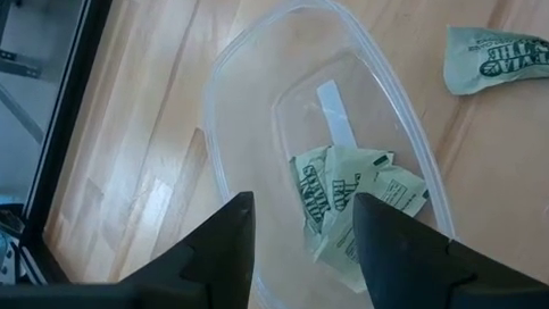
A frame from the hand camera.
- which nearer the spot at pixel (348, 265) vs the spot at pixel (156, 47): spot at pixel (348, 265)
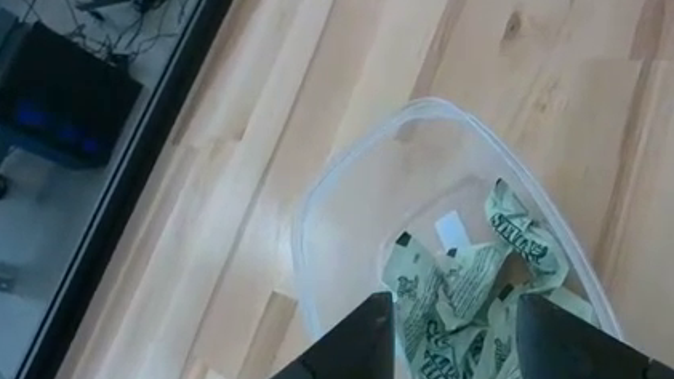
- which nearer the spot at pixel (549, 242) vs the spot at pixel (301, 327): spot at pixel (549, 242)
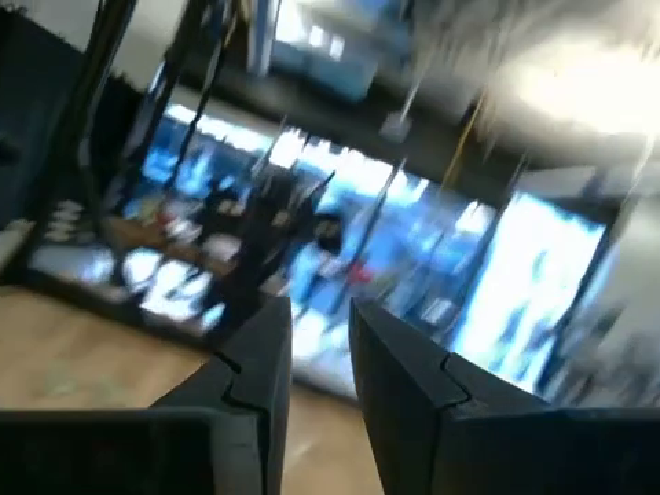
- which nearer the spot at pixel (157, 43) vs the spot at pixel (472, 191): spot at pixel (157, 43)
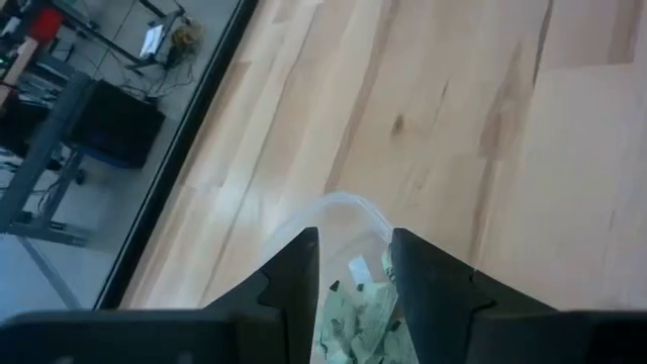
- which nearer the spot at pixel (519, 142) vs the spot at pixel (259, 107): spot at pixel (519, 142)
